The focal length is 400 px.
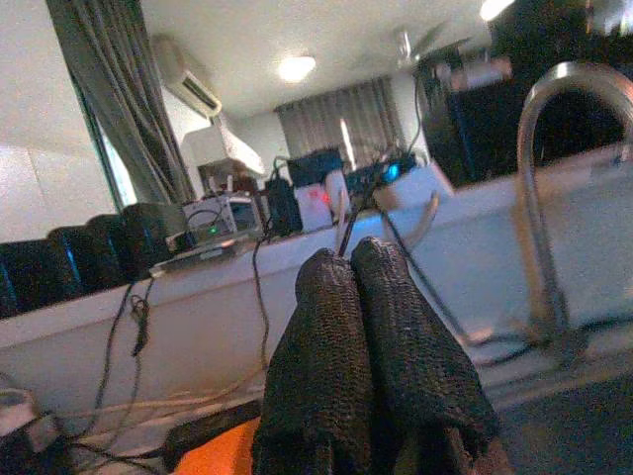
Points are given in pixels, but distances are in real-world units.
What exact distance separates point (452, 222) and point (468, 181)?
10.6 centimetres

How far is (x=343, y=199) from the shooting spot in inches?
20.67

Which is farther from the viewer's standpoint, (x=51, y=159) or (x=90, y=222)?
(x=51, y=159)

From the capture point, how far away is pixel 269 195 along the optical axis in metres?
0.579

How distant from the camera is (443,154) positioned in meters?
0.647

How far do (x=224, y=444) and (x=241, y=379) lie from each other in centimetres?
11.6

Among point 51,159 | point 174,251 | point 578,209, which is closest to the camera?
point 578,209

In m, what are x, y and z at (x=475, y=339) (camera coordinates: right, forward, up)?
(0.206, 0.531, -0.138)

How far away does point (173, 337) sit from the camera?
0.542 metres

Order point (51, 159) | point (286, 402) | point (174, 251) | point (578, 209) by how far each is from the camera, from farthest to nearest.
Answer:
point (51, 159) → point (174, 251) → point (578, 209) → point (286, 402)

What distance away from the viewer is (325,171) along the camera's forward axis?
55.5 centimetres

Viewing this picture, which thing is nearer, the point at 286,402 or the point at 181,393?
the point at 286,402

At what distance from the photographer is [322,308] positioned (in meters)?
0.070

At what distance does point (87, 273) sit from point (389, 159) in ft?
1.567

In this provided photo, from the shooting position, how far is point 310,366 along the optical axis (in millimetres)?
61

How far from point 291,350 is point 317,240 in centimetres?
44.8

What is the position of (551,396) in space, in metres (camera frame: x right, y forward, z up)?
(0.264, 0.453, -0.183)

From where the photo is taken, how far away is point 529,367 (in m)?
0.498

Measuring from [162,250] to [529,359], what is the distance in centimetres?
53.4

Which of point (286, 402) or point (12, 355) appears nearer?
point (286, 402)

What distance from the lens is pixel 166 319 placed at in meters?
0.541

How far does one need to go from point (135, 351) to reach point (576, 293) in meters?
0.576

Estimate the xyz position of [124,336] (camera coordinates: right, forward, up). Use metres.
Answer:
(-0.271, 0.546, -0.138)
